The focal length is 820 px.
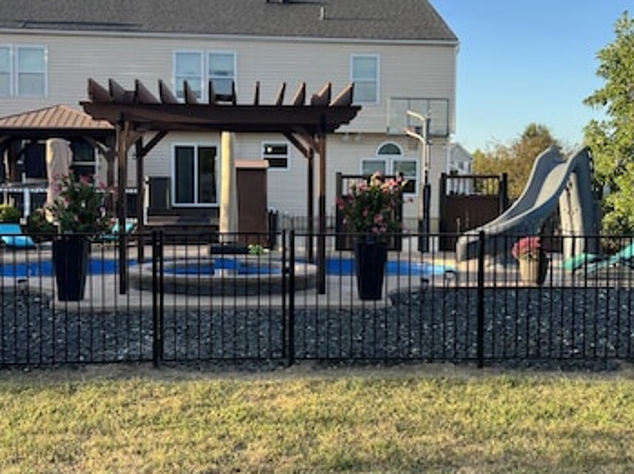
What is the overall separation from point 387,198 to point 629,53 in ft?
28.1

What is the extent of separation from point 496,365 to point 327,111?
5188 mm

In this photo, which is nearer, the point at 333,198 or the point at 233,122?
the point at 233,122

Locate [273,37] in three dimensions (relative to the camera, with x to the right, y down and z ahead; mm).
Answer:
(-1327, -6074, 24831)

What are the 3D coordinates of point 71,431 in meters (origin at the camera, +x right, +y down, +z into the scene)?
(-1.55, 1.23, 5.17)

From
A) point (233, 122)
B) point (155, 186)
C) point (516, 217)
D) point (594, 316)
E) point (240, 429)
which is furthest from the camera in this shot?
point (155, 186)

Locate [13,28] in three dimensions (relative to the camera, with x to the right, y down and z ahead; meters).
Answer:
(-8.88, -6.11, 23.85)

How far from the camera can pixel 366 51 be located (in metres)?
25.1

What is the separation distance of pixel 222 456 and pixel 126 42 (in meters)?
21.6

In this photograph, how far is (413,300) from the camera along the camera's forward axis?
10.6 meters

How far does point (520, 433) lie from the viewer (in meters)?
5.20

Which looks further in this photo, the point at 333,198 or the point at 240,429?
the point at 333,198

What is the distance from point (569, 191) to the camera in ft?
49.2

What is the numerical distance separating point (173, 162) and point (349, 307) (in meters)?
16.0

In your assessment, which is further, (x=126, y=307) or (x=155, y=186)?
(x=155, y=186)

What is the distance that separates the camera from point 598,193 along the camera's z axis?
2068 centimetres

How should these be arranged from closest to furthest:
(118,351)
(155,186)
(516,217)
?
(118,351)
(516,217)
(155,186)

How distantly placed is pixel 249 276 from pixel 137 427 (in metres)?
5.75

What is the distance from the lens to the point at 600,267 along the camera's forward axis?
12153 millimetres

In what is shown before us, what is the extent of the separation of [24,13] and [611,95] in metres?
17.1

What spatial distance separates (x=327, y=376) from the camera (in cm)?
668

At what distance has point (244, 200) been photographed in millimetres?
17953

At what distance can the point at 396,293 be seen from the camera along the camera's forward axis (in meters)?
10.9
